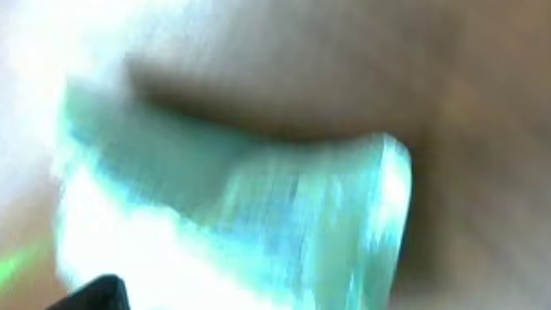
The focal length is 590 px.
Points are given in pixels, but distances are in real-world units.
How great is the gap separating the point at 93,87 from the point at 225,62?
2.56 inches

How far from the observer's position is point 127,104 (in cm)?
20.1

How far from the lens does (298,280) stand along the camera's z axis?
0.165m

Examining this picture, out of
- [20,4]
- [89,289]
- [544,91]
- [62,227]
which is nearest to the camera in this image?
[89,289]

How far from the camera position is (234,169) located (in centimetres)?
17.5

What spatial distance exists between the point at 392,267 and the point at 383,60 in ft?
0.184

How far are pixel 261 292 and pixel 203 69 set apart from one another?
65mm

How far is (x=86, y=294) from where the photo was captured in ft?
0.298

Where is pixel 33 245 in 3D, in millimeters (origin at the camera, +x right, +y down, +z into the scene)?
(-107, 40, 286)

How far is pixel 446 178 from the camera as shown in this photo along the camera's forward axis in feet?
0.448

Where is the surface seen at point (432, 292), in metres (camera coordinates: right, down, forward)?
(0.041, 0.036, 0.154)

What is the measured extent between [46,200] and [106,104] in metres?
0.074

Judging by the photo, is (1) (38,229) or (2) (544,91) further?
(1) (38,229)

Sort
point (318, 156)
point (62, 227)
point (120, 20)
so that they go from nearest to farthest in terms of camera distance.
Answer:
point (318, 156)
point (120, 20)
point (62, 227)

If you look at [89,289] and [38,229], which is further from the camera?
[38,229]

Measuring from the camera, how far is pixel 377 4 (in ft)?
0.420

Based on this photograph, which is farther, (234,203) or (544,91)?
(234,203)

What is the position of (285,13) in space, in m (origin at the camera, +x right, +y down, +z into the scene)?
(0.003, -0.035, 0.145)

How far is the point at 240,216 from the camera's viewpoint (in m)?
0.171

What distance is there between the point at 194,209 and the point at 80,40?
7.2 centimetres

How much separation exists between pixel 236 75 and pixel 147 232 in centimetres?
6.0

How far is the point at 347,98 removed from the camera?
0.475ft

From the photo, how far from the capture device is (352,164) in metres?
0.150
